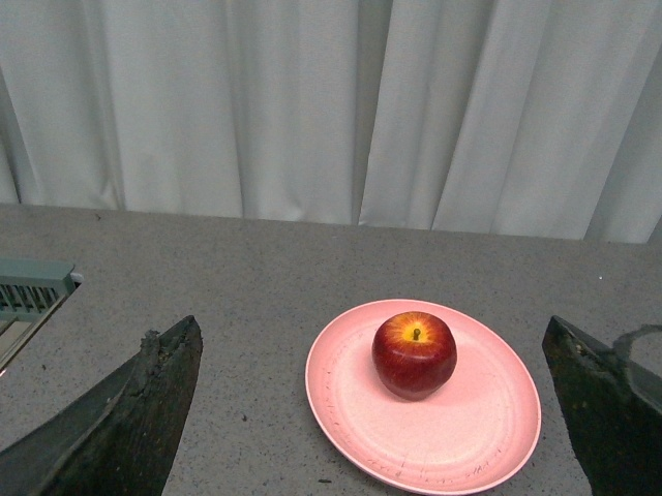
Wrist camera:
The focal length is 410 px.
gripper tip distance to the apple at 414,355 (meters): 0.286
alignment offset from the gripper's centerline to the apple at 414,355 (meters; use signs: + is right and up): [0.065, -0.197]
